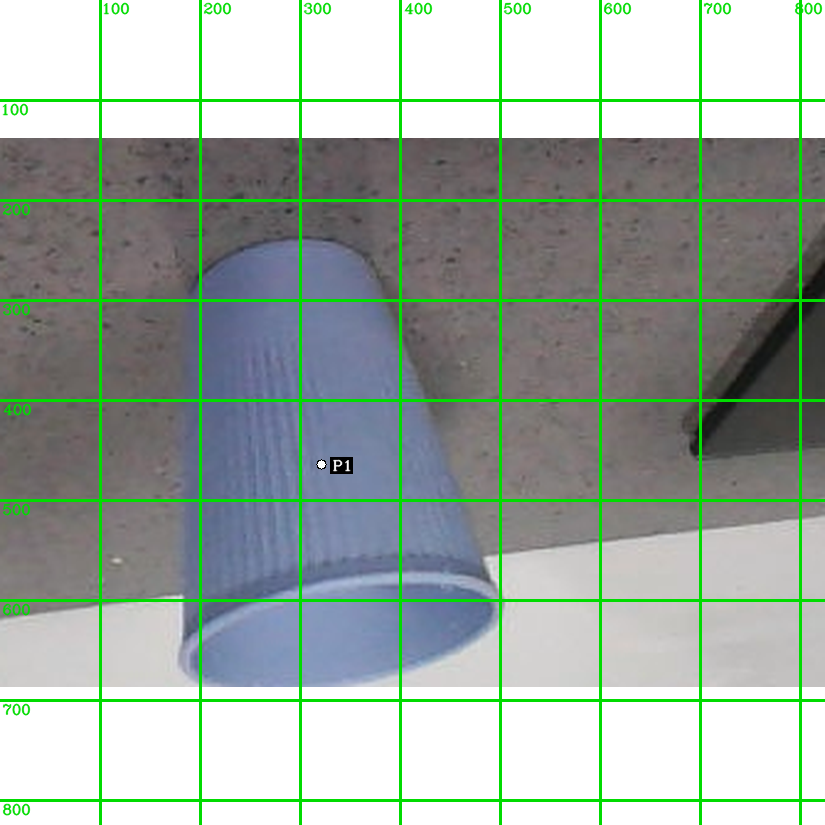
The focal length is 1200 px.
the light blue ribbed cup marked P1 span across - 67 millimetres.
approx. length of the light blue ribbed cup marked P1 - 122 millimetres.
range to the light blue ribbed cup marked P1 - 283 millimetres.
